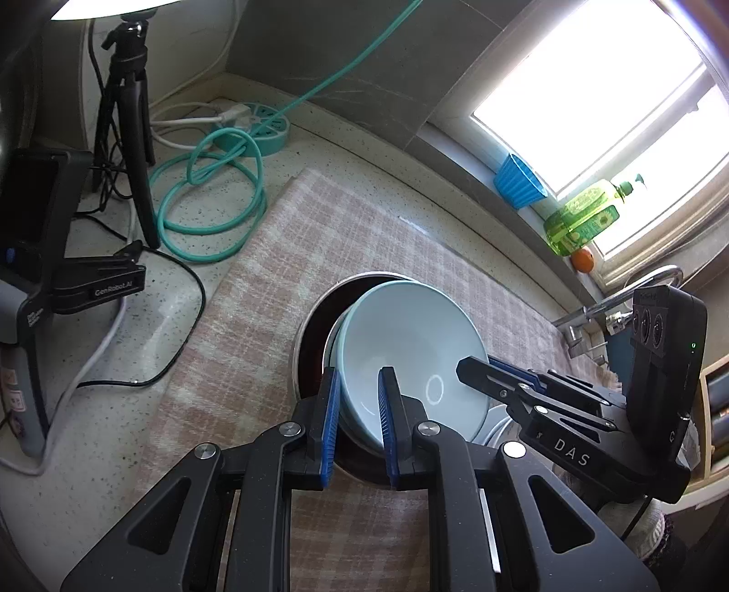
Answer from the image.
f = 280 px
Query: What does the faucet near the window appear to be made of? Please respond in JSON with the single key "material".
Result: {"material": "metal"}
Query: How do the spot at (196, 278) and the teal hose @ (209, 201) compare, which is closer to the camera? Use a full sentence.
Result: Looking at the spot at (196, 278) and the teal hose @ (209, 201), the camera sits closer to the spot at (196, 278).
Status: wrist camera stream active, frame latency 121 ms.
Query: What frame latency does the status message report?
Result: 121 ms
Query: Depth estimate for the spot at (414, 371), please. Report lengths in inches. Use a full sentence.
Result: Looking through the camera, the spot at (414, 371) is about 6.8 inches away.
Query: Please verify whether the lens is less than 6 inches from the spot at (374, 214).
Result: No.
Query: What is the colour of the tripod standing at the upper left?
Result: Black
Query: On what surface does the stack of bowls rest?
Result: The stack of bowls rests on a checked cloth laid over a speckled countertop.
Query: Of the light blue bowl @ (410, 345) and the blue cup @ (519, 179), which is a longer way from the camera? Use a full sentence.
Result: Of the pair the light blue bowl @ (410, 345) and the blue cup @ (519, 179), the one farther out is the blue cup.
